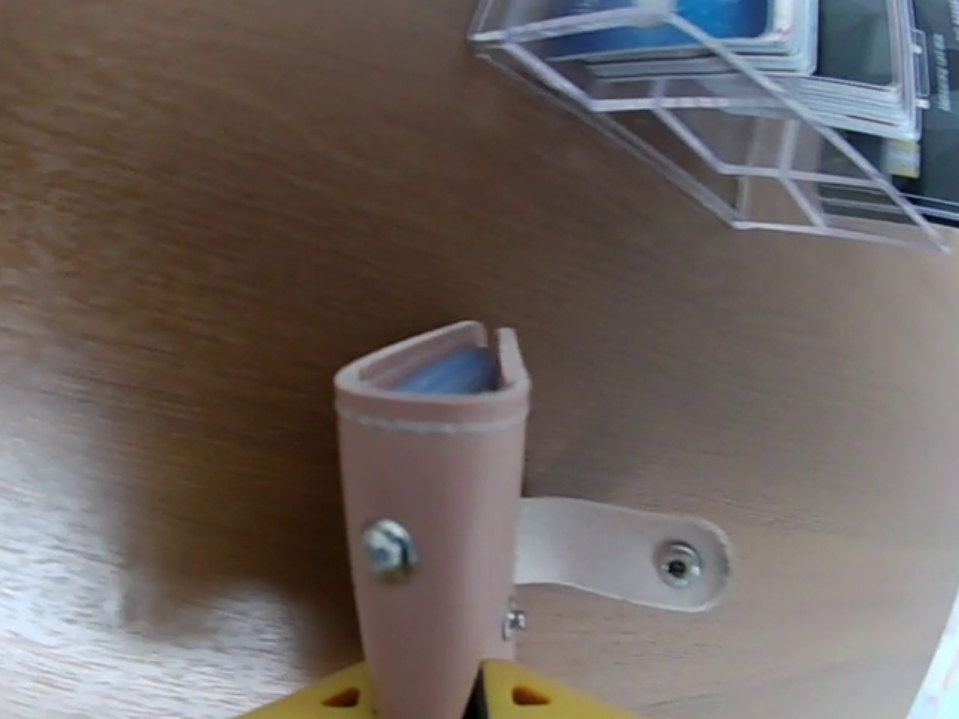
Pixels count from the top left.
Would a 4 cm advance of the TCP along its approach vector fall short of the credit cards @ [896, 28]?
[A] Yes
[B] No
A
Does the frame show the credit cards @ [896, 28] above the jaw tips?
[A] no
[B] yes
B
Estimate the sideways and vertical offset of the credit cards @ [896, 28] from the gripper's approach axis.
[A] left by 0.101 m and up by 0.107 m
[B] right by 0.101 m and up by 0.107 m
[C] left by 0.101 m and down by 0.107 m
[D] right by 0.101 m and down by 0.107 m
B
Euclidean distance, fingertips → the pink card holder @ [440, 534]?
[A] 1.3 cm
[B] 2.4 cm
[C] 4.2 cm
C
